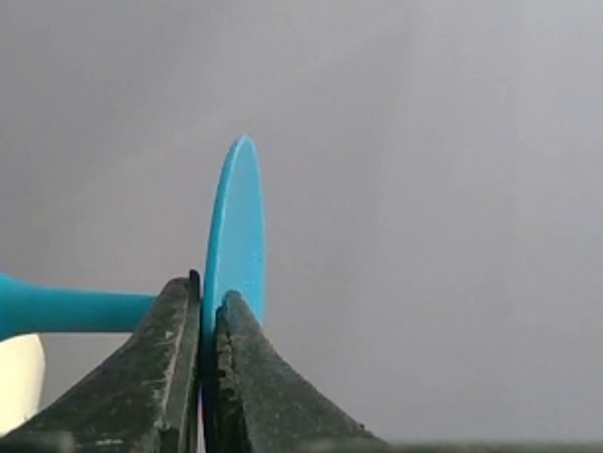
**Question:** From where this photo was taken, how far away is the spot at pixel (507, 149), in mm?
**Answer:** approx. 750mm

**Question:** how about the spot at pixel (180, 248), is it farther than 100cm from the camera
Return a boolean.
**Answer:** false

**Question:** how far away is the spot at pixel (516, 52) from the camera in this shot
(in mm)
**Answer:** approx. 739mm

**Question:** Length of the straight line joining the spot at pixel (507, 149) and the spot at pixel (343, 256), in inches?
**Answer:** approx. 7.3in

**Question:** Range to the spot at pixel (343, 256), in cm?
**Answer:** approx. 77.7cm

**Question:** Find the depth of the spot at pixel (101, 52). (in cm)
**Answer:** approx. 77.4cm

